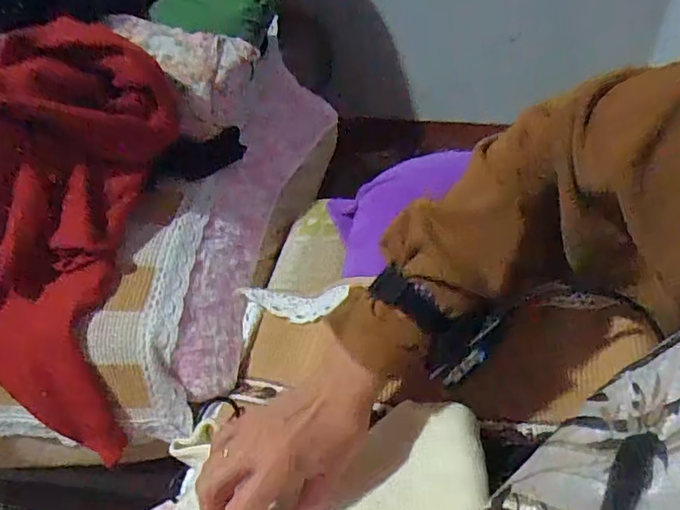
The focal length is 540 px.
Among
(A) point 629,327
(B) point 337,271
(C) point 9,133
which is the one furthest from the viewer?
(B) point 337,271

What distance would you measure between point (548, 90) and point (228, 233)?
2.331 ft

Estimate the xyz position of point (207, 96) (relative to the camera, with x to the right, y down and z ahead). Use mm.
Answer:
(-144, -172, 594)

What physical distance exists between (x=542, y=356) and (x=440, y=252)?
15.6 centimetres

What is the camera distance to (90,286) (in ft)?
1.74

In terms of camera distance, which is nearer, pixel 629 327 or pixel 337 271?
pixel 629 327

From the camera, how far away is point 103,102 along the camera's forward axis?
1.717ft

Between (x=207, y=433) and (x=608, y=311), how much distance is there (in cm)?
35.8

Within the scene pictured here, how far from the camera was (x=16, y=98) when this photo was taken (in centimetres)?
48.9

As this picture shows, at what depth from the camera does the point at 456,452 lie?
0.40 m

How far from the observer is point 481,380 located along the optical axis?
46.0 centimetres

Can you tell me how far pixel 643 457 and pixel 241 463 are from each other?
0.24 metres

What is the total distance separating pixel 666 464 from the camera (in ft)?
0.68

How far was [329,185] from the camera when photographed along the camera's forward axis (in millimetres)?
846

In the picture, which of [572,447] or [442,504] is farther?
[442,504]

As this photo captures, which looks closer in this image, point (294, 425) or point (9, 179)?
point (294, 425)

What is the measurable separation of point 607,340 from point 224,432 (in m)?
0.32

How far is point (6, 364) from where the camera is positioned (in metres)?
0.55

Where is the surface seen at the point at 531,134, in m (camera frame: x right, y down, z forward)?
(0.130, -0.081, 0.369)

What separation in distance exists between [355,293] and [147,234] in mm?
270

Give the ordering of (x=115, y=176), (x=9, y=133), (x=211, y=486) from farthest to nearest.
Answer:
(x=115, y=176) → (x=9, y=133) → (x=211, y=486)

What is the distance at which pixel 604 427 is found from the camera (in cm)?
25.1

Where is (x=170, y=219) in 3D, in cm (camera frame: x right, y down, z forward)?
(-18.3, -3.8, 58.9)
